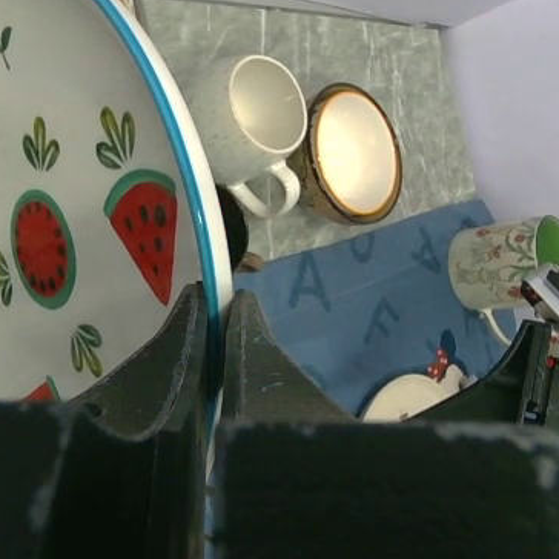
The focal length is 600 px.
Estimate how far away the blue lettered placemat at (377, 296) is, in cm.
62.5
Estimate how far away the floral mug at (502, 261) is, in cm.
70.0
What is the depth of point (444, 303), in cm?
70.3
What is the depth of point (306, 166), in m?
0.51
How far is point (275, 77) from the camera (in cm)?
47.2
